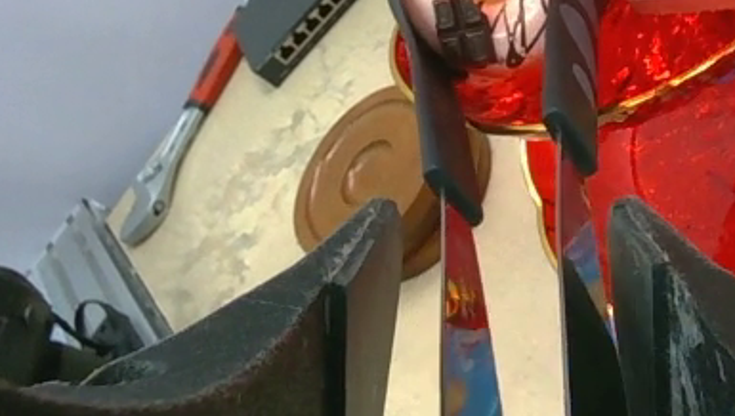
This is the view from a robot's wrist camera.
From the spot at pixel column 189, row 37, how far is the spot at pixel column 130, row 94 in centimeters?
7.3 centimetres
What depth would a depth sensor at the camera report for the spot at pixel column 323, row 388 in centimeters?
9.7 centimetres
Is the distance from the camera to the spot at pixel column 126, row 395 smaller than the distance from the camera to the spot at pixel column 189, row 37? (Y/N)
Y
